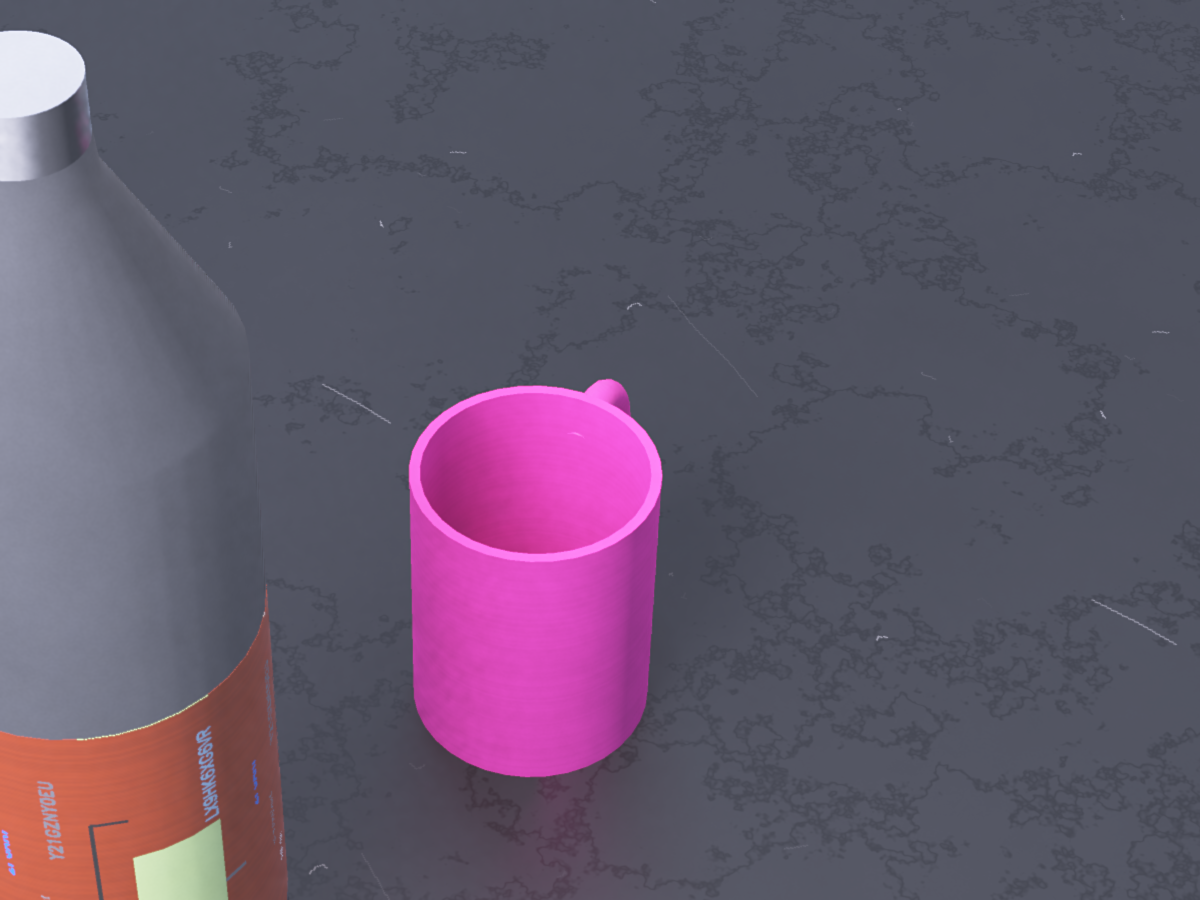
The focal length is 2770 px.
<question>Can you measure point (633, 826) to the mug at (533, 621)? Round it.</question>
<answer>Around 8 centimeters.</answer>
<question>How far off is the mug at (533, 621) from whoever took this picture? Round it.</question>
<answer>79 centimeters or so.</answer>
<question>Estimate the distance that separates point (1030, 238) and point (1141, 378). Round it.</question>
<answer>Somewhere around 8 centimeters.</answer>
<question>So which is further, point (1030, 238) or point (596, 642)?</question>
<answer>I think point (1030, 238).</answer>
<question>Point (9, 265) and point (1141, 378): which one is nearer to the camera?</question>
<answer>Point (9, 265) is the nearer one.</answer>
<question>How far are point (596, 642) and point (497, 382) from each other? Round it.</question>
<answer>I get 18 centimeters.</answer>
